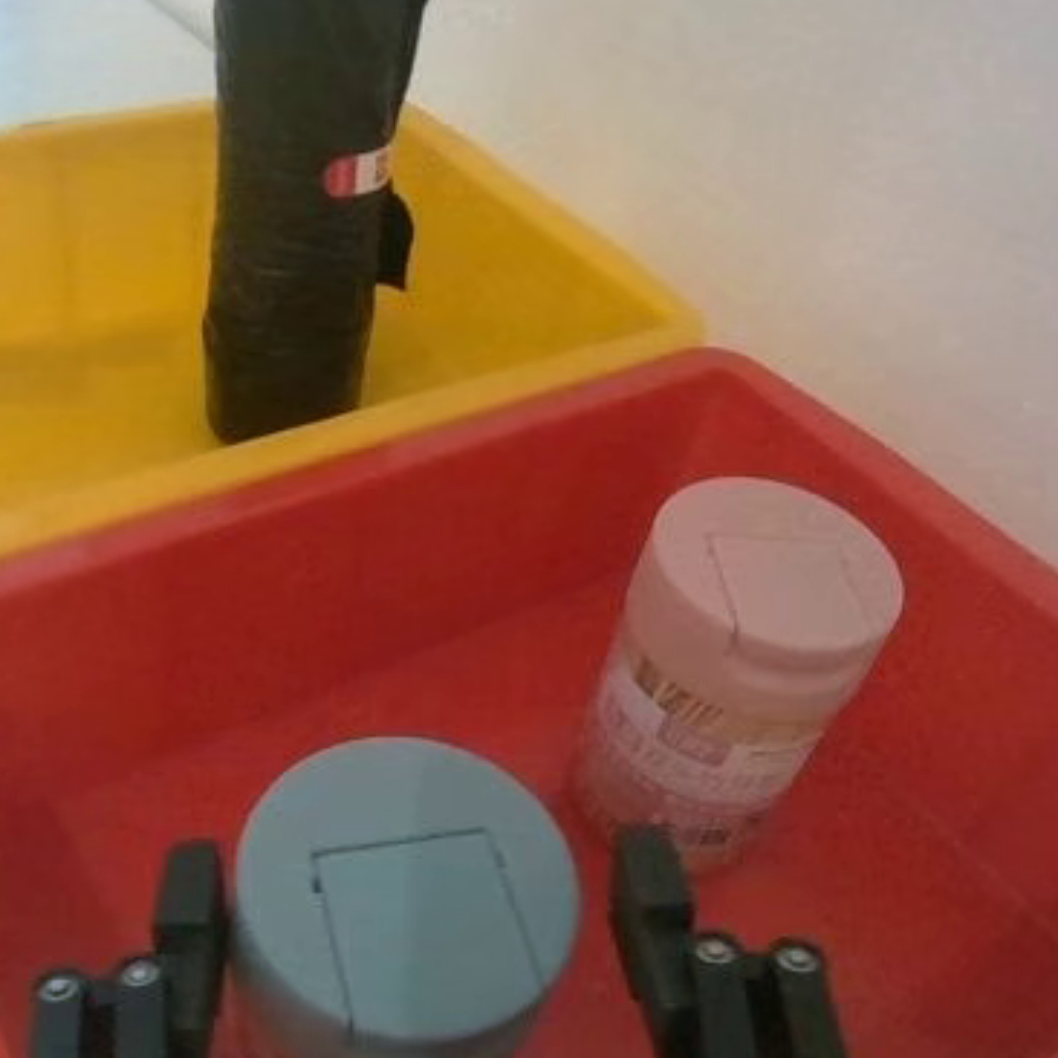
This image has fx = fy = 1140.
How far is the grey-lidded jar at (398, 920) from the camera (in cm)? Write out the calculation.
Physical size ~ 4.9 cm
Opposite edges: (234, 941), (578, 899)
Apparent size = sqrt((578 - 234)**2 + (941 - 899)**2) = 347 px
Depth = focal length * physical size / apparent size = 1140 * 4.9 / 347 = 16.1 cm
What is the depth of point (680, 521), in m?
0.218
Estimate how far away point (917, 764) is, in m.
0.267
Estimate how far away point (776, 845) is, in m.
0.264
